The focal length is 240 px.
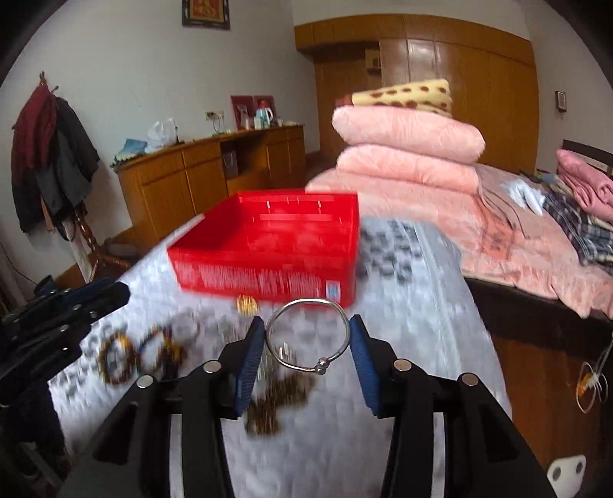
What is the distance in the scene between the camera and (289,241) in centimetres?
39.9

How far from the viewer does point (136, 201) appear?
1330mm

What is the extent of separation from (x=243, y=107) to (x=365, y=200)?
236.1 cm

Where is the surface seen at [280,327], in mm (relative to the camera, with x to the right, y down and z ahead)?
(-28, 71, 245)

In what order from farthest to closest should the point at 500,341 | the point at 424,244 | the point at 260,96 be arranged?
1. the point at 260,96
2. the point at 500,341
3. the point at 424,244

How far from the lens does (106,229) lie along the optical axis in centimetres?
136.2

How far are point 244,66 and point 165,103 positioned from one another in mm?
1199

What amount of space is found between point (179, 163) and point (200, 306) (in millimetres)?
1579

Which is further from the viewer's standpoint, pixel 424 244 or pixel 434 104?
pixel 434 104

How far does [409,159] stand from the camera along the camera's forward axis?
808 mm

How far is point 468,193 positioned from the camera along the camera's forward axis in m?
0.754

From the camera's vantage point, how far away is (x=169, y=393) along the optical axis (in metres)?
0.059

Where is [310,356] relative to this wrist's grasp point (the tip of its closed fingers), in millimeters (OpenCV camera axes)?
(3, 54, 82)

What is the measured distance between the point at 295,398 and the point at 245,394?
0.124 metres

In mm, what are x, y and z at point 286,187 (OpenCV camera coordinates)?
(-206, -759, 2343)

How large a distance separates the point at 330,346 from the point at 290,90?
3.733 meters

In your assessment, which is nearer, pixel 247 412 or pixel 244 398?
pixel 244 398

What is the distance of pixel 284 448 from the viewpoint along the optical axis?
137mm

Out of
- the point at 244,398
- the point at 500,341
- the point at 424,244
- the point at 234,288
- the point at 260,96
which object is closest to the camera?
the point at 244,398

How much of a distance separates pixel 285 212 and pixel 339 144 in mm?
3851

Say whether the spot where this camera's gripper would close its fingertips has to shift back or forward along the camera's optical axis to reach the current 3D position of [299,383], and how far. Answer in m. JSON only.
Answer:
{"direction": "forward", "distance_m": 0.057}

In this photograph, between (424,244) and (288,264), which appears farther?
(424,244)

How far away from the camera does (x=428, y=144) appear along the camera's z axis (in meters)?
0.731

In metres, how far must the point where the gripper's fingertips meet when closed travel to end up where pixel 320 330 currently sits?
0.116

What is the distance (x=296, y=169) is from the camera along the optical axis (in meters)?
2.751

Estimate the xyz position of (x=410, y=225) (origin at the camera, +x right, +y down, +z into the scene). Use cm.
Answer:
(20.4, -7.1, 42.8)

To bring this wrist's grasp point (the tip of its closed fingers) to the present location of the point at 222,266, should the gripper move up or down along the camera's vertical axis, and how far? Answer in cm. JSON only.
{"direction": "up", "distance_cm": 3.1}
